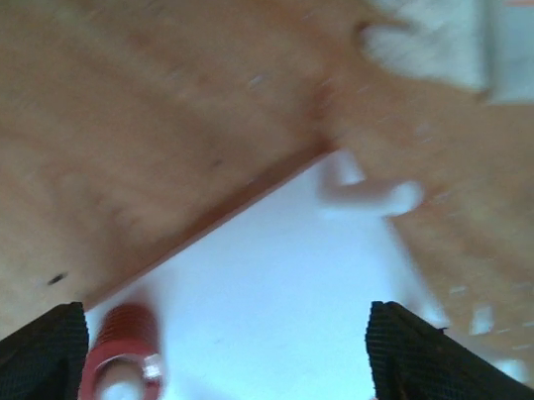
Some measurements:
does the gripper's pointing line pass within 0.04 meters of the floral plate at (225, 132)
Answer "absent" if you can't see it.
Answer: absent
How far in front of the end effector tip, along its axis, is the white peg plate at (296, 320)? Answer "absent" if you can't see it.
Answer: ~0.079 meters
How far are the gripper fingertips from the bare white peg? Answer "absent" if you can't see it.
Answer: ~0.090 meters
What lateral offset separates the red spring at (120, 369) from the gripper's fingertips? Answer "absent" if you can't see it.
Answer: left: 0.037 meters
